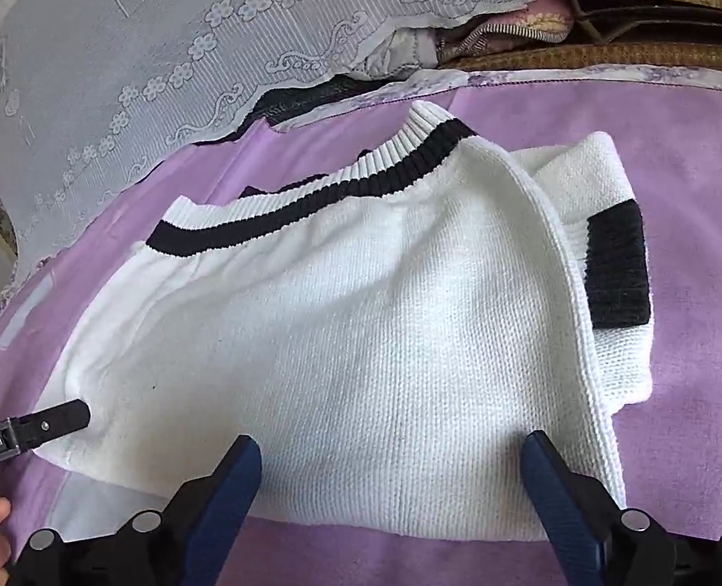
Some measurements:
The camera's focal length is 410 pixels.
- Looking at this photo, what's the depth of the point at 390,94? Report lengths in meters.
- It's about 0.353 meters away.
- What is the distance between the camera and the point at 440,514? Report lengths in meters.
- It's about 0.099 meters away.
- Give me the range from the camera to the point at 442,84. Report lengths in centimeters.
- Its depth is about 30.7 centimeters.
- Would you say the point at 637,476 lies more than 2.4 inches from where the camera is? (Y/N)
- Y.
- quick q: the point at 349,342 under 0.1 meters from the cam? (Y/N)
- N.
